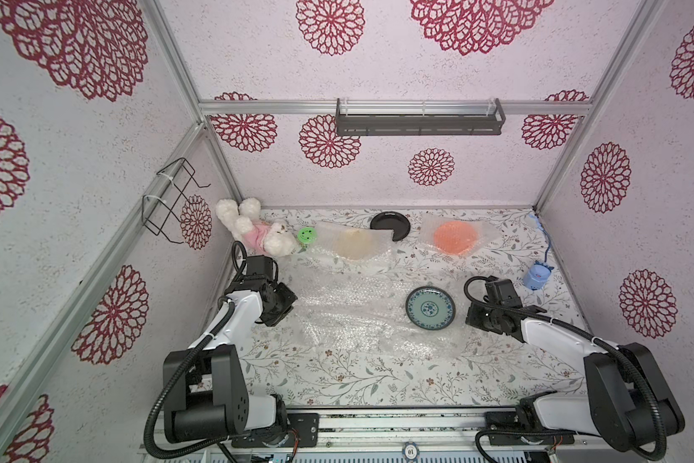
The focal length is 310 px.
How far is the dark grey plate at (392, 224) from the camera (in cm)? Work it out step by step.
Endpoints: (376, 216), (409, 233)
True span ~ 14.1 cm
Span in pixels = sqrt((409 - 376)**2 + (233 - 216)**2) = 37 px
Distance = focal length * true span / span in pixels = 310 * 14.1 / 37 = 118.1 cm
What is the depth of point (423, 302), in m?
0.971
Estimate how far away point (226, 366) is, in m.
0.430
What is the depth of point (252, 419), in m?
0.549
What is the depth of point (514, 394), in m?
0.811
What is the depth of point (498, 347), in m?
0.886
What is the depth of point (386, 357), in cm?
86.4
